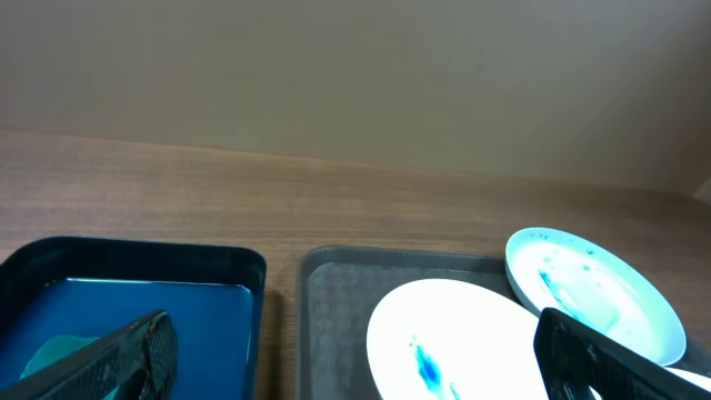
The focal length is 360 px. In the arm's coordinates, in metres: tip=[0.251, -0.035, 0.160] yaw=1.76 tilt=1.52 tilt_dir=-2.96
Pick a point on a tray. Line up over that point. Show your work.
Tray: pixel (332, 300)
Going straight down, the gripper lands: below the image
Error right in the image ~ 0.011 m
Error up in the image ~ 0.184 m
Image right, in the arm's axes = (cos(yaw), sin(yaw)) = (cos(1.76), sin(1.76)) = (-0.188, 0.982)
Image up, in the arm's axes = (-sin(yaw), cos(yaw)) = (-0.982, -0.188)
Move = error right * image right + error up * image up = 0.011 * (-0.188, 0.982) + 0.184 * (-0.982, -0.188) = (-0.183, -0.024) m
Goal = tip + move = (0.251, -0.035) + (-0.183, -0.024) = (0.068, -0.059) m
Distance to move = sqrt((-0.183)**2 + (-0.024)**2) = 0.185 m
Lined up before moving (within 0.02 m)? 0.185 >= 0.02, so no
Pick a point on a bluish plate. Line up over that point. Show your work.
Bluish plate: pixel (594, 295)
Going straight down, the gripper lands: below the image
Error right in the image ~ 0.307 m
Error up in the image ~ 0.240 m
Image right, in the arm's axes = (cos(yaw), sin(yaw)) = (cos(1.76), sin(1.76)) = (-0.188, 0.982)
Image up, in the arm's axes = (-sin(yaw), cos(yaw)) = (-0.982, -0.188)
Move = error right * image right + error up * image up = 0.307 * (-0.188, 0.982) + 0.240 * (-0.982, -0.188) = (-0.293, 0.256) m
Goal = tip + move = (0.251, -0.035) + (-0.293, 0.256) = (-0.042, 0.221) m
Distance to move = sqrt((-0.293)**2 + 0.256**2) = 0.389 m
Lined up before moving (within 0.02 m)? 0.389 >= 0.02, so no
